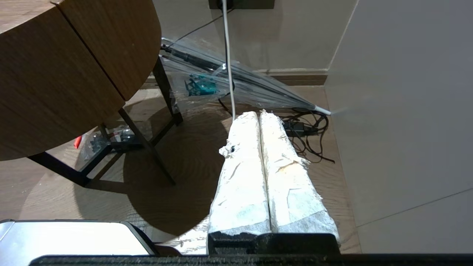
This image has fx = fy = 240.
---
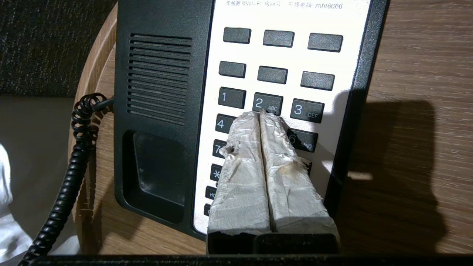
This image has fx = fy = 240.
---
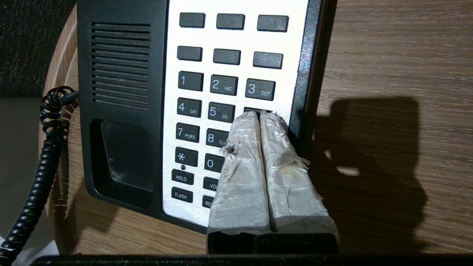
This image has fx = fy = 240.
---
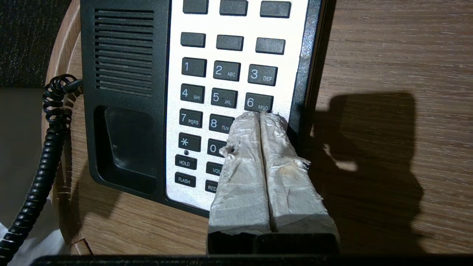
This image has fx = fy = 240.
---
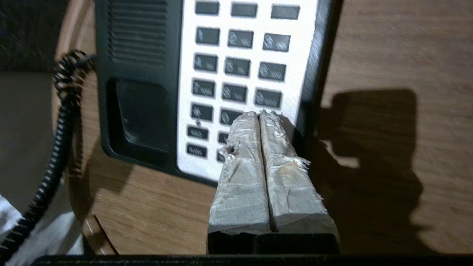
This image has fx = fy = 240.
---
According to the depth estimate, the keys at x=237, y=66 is 13 cm from the camera.
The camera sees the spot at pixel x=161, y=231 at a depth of 21 cm.
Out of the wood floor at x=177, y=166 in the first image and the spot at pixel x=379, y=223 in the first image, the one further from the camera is the wood floor at x=177, y=166 in the first image.
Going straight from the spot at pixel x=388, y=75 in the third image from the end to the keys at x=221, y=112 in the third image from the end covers 10 cm.
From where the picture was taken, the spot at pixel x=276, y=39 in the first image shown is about 73 cm away.
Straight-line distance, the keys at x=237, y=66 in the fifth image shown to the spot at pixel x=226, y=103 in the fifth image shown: 2 cm.
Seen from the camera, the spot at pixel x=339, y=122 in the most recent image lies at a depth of 16 cm.
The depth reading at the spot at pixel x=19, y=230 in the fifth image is 20 cm.
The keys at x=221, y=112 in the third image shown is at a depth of 13 cm.
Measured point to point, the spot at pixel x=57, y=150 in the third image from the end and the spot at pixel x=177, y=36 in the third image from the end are 16 cm apart.
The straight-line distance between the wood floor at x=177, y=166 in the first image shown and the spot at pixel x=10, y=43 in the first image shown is 59 cm.
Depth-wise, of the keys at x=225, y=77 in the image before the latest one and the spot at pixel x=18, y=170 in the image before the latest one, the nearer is the keys at x=225, y=77 in the image before the latest one.
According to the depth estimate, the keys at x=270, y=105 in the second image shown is 12 cm from the camera.
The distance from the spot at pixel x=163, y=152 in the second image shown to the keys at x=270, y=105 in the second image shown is 8 cm.
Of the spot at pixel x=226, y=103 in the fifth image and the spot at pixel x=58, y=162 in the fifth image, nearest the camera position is the spot at pixel x=226, y=103 in the fifth image.
